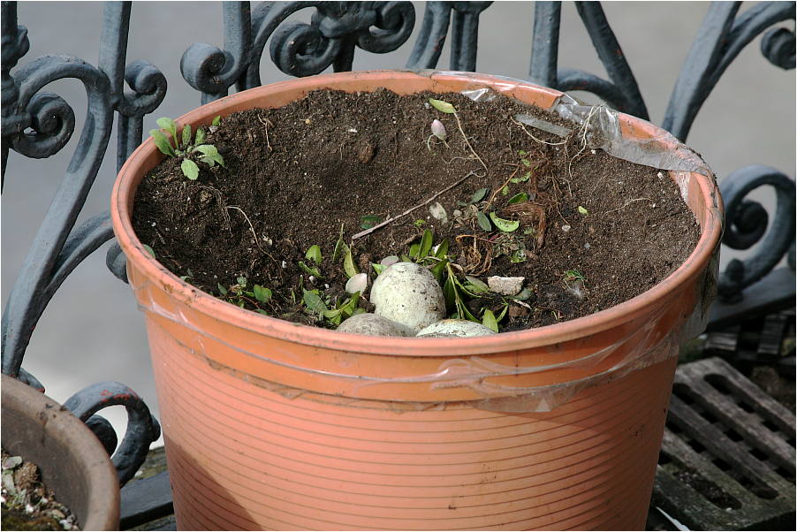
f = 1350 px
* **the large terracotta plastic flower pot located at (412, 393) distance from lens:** 0.813 meters
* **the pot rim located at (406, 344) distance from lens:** 0.798 meters
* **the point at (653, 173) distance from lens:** 1.031 meters
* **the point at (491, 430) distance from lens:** 0.831 meters
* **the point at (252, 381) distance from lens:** 0.843 meters
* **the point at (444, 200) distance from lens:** 1.099 meters
